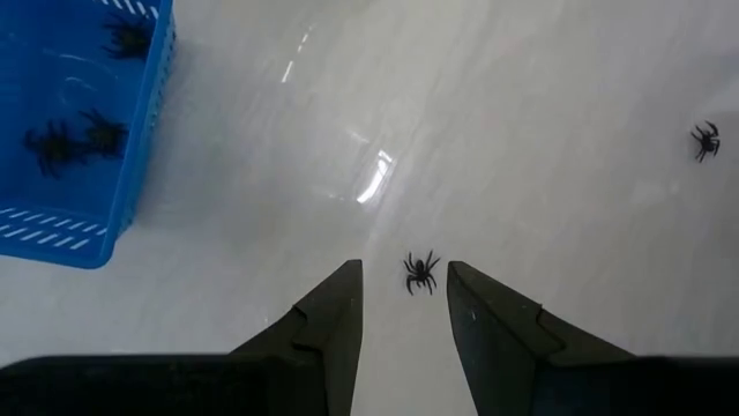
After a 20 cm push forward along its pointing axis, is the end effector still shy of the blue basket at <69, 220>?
no
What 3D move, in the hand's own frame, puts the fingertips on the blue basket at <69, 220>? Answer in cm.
left 18.9 cm, then down 2.4 cm, then forward 10.6 cm
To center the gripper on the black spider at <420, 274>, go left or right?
right
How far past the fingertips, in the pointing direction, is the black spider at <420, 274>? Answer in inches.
approx. 5.9 in
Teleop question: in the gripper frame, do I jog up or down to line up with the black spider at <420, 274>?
down
